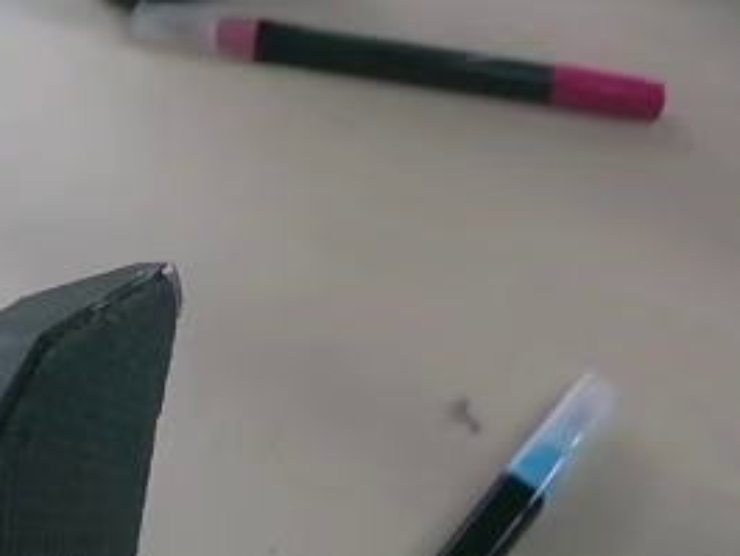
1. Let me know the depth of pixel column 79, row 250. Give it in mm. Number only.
243
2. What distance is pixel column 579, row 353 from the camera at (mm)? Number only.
235
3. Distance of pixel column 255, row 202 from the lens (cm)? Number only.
25.9
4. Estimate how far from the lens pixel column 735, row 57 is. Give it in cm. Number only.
32.0
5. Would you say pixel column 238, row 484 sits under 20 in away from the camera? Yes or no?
yes
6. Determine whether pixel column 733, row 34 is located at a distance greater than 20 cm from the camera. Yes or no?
yes
